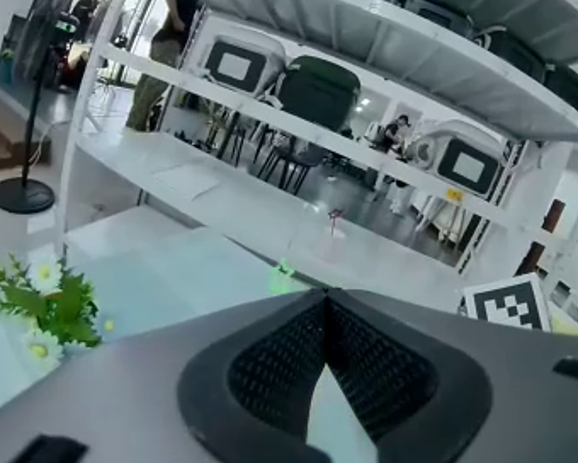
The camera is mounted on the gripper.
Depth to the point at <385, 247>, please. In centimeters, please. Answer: 123.7 centimetres
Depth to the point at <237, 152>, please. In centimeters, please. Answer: 275.1 centimetres
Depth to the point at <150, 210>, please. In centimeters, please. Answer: 157.4 centimetres
